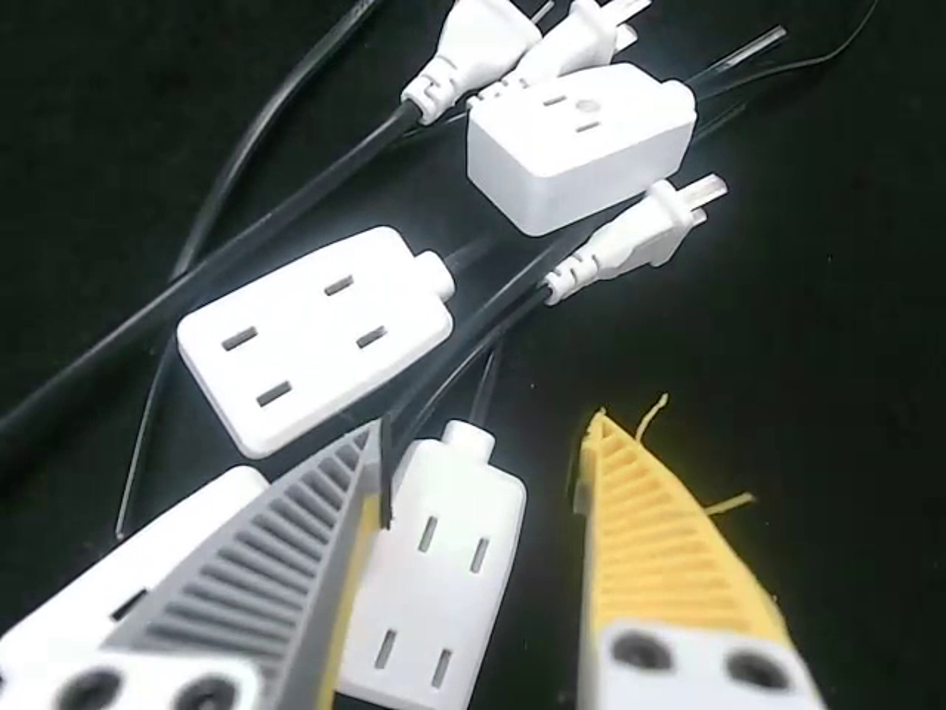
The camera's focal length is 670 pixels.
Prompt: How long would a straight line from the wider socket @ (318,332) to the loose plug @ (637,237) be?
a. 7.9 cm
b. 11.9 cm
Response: a.

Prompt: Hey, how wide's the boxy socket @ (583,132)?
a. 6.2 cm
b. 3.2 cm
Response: b.

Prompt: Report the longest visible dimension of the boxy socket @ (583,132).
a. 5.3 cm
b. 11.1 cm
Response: a.

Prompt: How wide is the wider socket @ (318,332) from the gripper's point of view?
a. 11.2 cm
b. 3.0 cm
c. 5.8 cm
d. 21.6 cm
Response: b.

